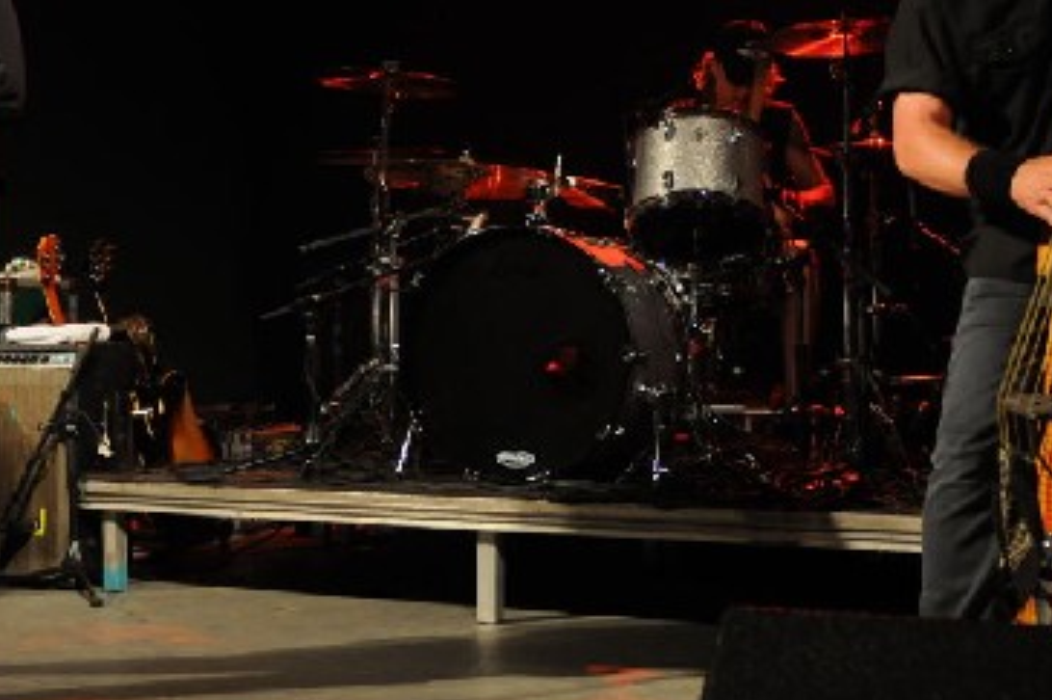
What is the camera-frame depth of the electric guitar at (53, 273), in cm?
717.2
